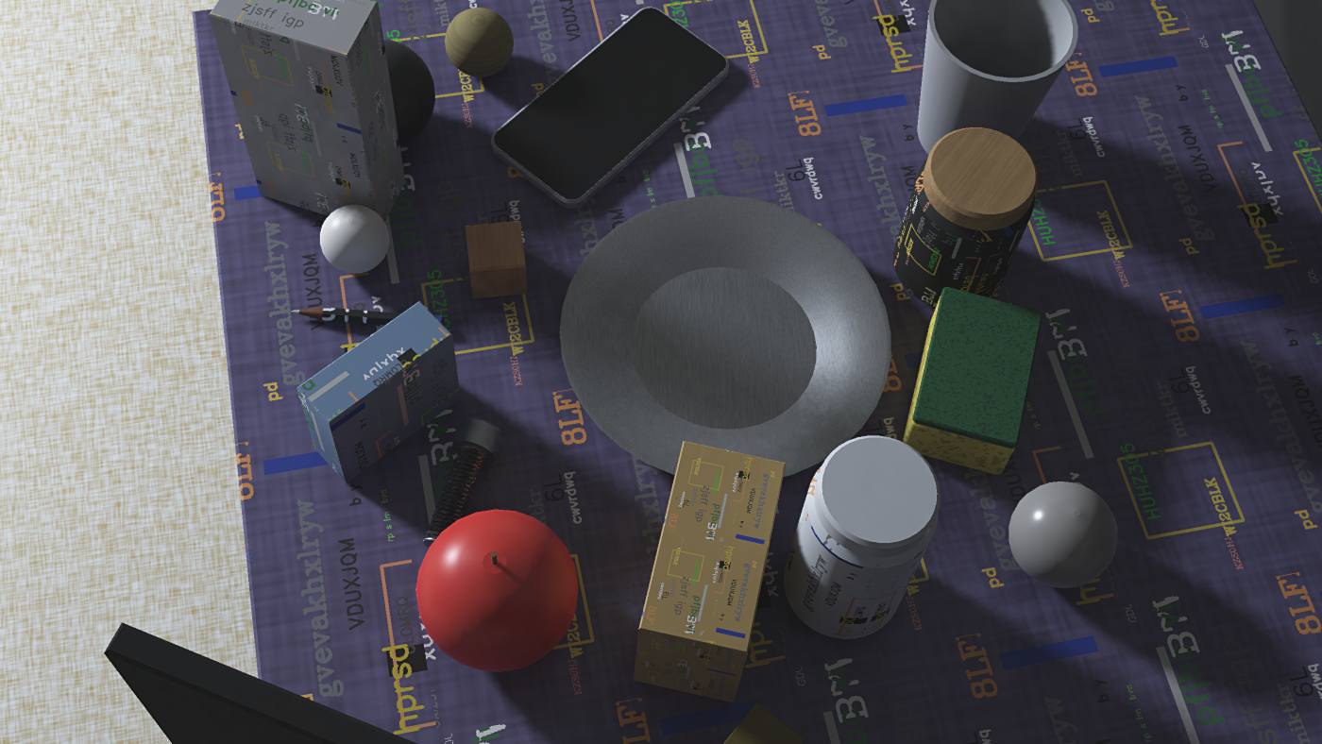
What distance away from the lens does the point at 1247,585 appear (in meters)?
0.90

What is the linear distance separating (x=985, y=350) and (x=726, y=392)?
0.483 feet

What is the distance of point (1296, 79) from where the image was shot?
1.21 metres

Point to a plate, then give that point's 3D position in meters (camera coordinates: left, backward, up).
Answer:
(725, 333), at (-0.038, -0.959, 0.022)

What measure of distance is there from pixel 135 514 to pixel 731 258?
2.978 ft

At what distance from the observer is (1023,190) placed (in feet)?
2.96

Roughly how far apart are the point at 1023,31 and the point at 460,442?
1.383ft

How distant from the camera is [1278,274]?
100.2cm

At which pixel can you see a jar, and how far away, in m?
[965, 214], 0.893 m

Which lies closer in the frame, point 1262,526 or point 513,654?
point 513,654

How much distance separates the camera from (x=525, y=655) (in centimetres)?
81.7

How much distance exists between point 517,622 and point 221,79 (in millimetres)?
435

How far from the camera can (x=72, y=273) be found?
1.79m

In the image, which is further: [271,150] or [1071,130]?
[1071,130]

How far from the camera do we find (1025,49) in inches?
39.50

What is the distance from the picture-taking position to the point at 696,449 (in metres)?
0.84

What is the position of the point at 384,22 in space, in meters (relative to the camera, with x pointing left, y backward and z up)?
(0.178, -1.063, 0.226)

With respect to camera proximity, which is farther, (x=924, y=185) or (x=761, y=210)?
(x=761, y=210)

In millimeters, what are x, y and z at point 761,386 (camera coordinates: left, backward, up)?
(-58, -943, -8)
